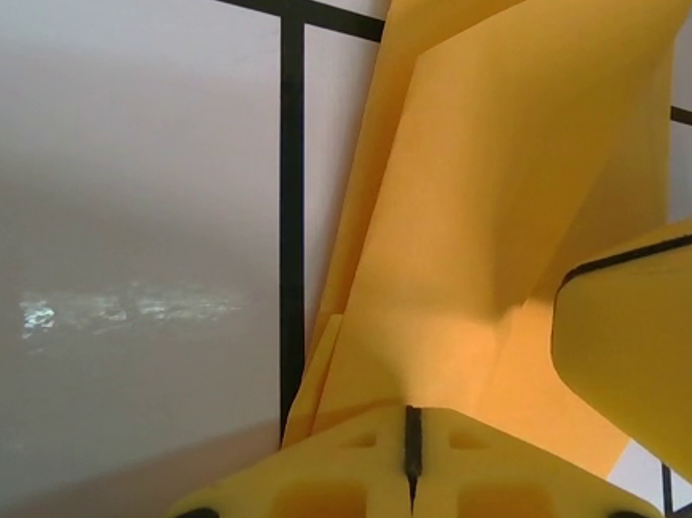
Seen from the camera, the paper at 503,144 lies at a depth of 11.3 cm.
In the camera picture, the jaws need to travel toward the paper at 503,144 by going up.
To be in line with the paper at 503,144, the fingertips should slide 1.6 cm right.
